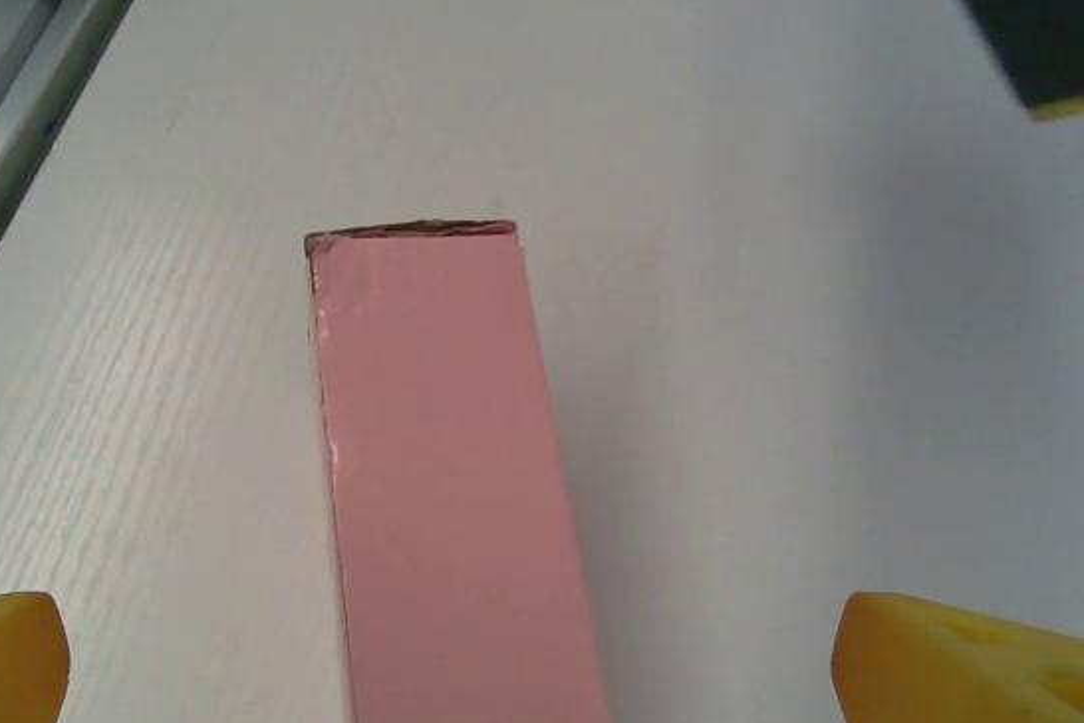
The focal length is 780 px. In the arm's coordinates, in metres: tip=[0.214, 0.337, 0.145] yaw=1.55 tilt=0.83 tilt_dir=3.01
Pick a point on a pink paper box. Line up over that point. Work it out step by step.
Pink paper box: pixel (449, 533)
Where the gripper would land: (438, 628)
Error right in the picture ≈ 0.003 m
Error up in the picture ≈ 0.015 m
Picture right, in the arm's axes = (cos(yaw), sin(yaw)) = (cos(1.55), sin(1.55)) = (0.021, 1.000)
Picture up, in the arm's axes = (-sin(yaw), cos(yaw)) = (-1.000, 0.021)
Move = error right × picture right + error up × picture up = 0.003 × (0.021, 1.000) + 0.015 × (-1.000, 0.021) = (-0.015, 0.003) m
Goal = tip + move = (0.214, 0.337) + (-0.015, 0.003) = (0.199, 0.340) m
Distance to move = √((-0.015)² + 0.003²) = 0.015 m
Lined up before the move (within 0.02 m)? 0.015 < 0.02, so yes
